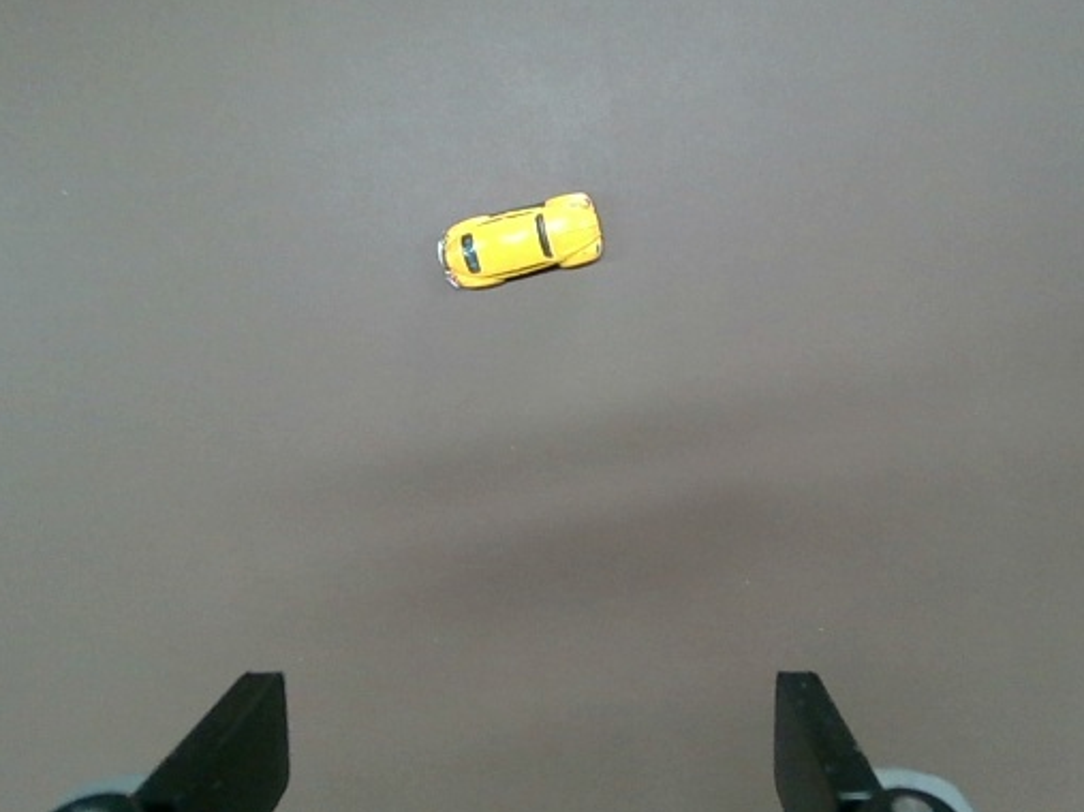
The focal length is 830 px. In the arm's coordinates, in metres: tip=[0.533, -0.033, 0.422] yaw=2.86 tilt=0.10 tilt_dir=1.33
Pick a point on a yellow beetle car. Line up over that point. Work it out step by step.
Yellow beetle car: pixel (486, 251)
Going straight down, the gripper lands at: (569, 348)
Error right in the picture ~ -0.054 m
Error up in the picture ~ 0.071 m
Picture right, in the arm's axes = (cos(yaw), sin(yaw)) = (cos(2.86), sin(2.86)) = (-0.961, 0.278)
Picture up, in the arm's axes = (-sin(yaw), cos(yaw)) = (-0.278, -0.961)
Move = error right * picture right + error up * picture up = -0.054 * (-0.961, 0.278) + 0.071 * (-0.278, -0.961) = (0.032, -0.083) m
Target = tip + move = (0.533, -0.033) + (0.032, -0.083) = (0.565, -0.116) m
Distance to move = sqrt(0.032**2 + (-0.083)**2) = 0.089 m
Lined up before the move (within 0.02 m)? 0.089 >= 0.02, so no
